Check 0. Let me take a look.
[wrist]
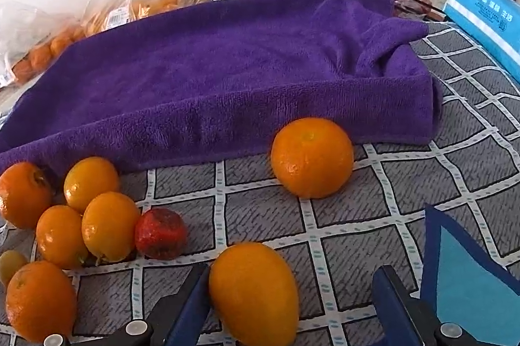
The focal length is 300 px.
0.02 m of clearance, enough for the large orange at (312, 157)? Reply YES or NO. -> NO
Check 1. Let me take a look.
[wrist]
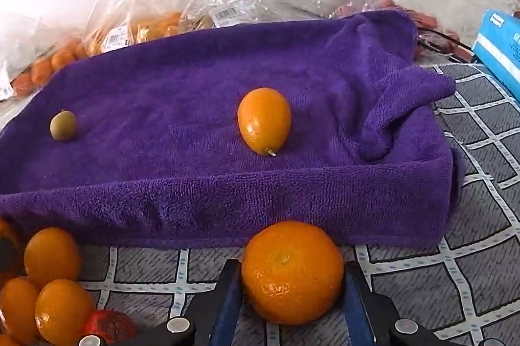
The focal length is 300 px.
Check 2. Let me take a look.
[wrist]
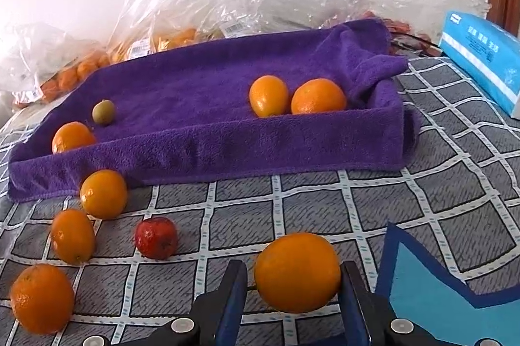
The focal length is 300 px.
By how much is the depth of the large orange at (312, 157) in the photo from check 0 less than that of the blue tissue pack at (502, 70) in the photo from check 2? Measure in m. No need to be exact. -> 0.08 m
